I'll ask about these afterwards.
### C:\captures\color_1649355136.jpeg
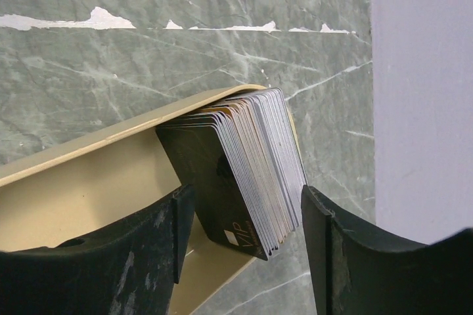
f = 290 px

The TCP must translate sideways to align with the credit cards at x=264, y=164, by 9 millimeters to the right.
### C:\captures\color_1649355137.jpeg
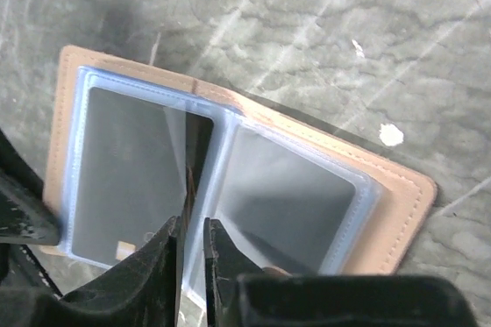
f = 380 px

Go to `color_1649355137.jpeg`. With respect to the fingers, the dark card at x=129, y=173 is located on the left.
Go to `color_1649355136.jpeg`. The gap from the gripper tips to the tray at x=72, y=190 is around 87 millimeters.
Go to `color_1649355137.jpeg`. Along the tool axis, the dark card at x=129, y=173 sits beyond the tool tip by 29 millimeters.
